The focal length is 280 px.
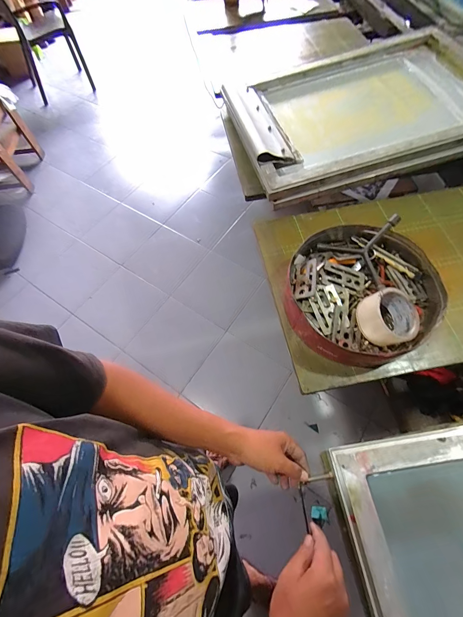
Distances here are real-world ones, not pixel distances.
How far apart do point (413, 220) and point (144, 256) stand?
150.5 cm

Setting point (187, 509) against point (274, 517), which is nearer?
point (187, 509)

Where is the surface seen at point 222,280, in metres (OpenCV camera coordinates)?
(-0.054, -0.165, 1.685)

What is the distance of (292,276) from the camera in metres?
0.530

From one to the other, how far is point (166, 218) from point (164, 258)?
521 mm

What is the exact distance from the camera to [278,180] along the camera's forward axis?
643mm

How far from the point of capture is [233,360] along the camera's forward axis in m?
1.508

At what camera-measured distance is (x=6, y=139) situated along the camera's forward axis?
78.97 inches

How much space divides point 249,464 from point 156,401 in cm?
15.8

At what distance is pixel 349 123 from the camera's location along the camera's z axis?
2.387 ft

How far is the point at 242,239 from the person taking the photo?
1.791m

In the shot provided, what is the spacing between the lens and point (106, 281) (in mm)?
1740

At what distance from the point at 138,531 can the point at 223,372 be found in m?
1.271

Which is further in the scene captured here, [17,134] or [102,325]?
[17,134]

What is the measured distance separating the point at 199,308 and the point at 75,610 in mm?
1517

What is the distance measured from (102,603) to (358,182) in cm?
77.8

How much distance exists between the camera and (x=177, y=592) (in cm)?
24.9

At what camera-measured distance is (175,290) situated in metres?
1.742

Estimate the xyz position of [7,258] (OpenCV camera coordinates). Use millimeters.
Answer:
(-1406, -313, 1768)

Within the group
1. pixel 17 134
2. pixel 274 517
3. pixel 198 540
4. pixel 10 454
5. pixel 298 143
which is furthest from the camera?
pixel 17 134

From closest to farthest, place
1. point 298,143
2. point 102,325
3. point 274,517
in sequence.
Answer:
1. point 298,143
2. point 274,517
3. point 102,325

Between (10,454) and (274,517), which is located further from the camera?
(274,517)

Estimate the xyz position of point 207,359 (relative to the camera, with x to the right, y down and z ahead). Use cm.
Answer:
(-13.1, 27.7, 153.9)
